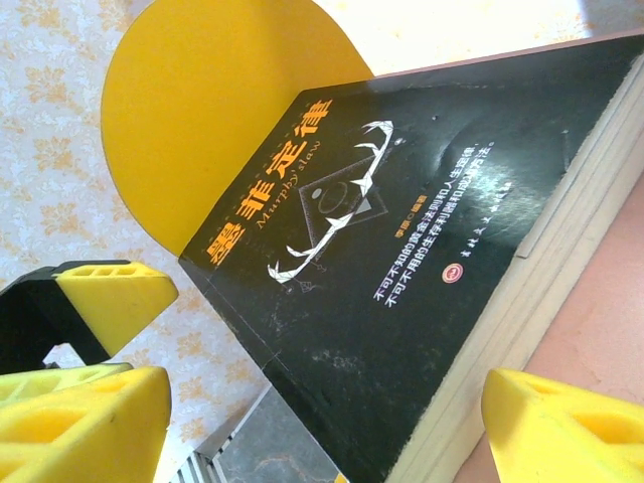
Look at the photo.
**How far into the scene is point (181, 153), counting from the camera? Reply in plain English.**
24.6 cm or so.

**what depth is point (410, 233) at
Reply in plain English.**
12.4 cm, roughly.

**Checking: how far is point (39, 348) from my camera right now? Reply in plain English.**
Roughly 21.2 cm.

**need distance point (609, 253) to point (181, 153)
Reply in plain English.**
My estimate is 22.6 cm.

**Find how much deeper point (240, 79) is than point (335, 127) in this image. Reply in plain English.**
4.8 cm more distance.

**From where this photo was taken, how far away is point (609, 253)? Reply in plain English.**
About 11.7 cm from the camera.

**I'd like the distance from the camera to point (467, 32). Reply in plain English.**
Maybe 46.6 cm.

